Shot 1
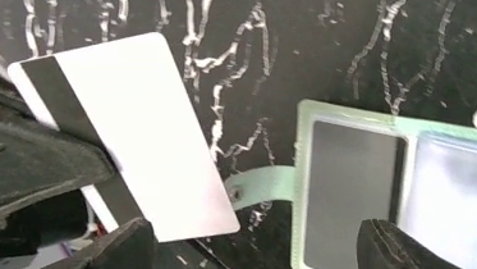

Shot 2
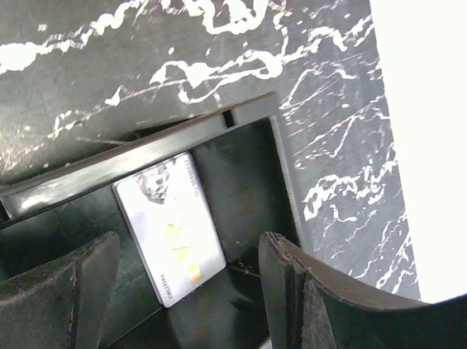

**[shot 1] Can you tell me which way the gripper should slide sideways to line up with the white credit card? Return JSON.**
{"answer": "left"}

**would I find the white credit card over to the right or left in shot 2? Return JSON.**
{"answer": "left"}

